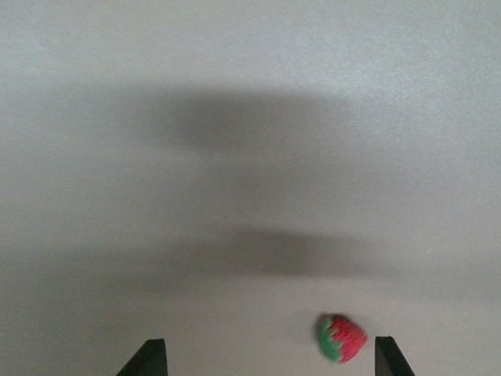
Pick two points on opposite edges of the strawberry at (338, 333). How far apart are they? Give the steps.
True size: about 3.1 cm
Edges: (323, 355), (349, 319)
Size in pixels = sqrt((349 - 323)^2 + (355 - 319)^2) = 44 px
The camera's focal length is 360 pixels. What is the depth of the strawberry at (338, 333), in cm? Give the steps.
Depth = focal length * true size / size in pixels = 360 * 3.1 / 44 = 25.4 cm
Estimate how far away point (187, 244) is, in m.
0.248
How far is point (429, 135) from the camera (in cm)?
22.0
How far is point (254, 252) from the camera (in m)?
0.249
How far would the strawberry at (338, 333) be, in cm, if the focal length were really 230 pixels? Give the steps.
Depth = focal length * true size / size in pixels = 230 * 3.1 / 44 = 16.2 cm
